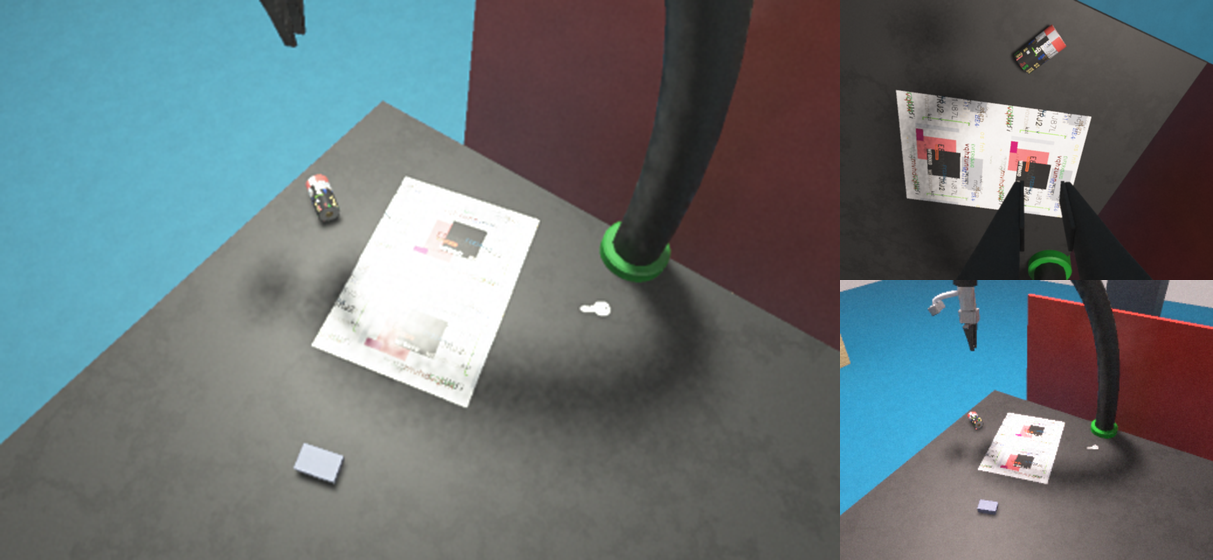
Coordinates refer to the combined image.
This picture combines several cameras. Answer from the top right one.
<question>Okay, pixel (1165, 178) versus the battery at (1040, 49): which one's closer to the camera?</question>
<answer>The battery at (1040, 49) is in front.</answer>
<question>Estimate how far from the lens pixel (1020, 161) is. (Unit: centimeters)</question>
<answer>Maybe 46.3 centimeters.</answer>
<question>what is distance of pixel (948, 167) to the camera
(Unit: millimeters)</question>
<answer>The camera is 475 millimeters from pixel (948, 167).</answer>
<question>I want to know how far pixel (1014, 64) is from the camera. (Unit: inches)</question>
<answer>Somewhere near 15.2 inches.</answer>
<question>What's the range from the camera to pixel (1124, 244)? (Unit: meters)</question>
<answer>That's 0.873 meters.</answer>
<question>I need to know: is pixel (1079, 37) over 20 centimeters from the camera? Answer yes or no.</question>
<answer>yes</answer>
